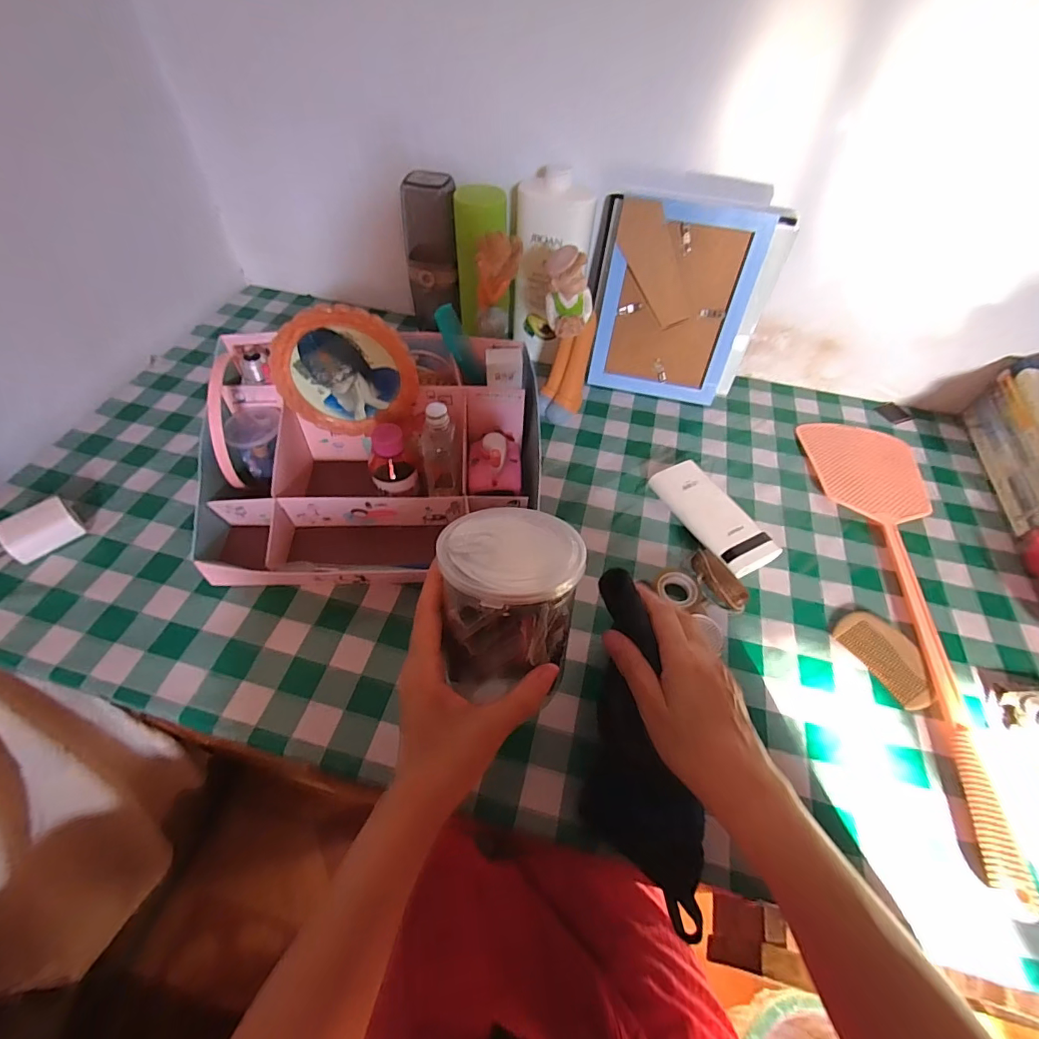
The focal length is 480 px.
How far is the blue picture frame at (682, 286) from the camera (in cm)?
59.1
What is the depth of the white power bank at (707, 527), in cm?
51.4
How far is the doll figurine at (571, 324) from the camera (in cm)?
54.6
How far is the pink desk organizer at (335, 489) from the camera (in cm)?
47.4
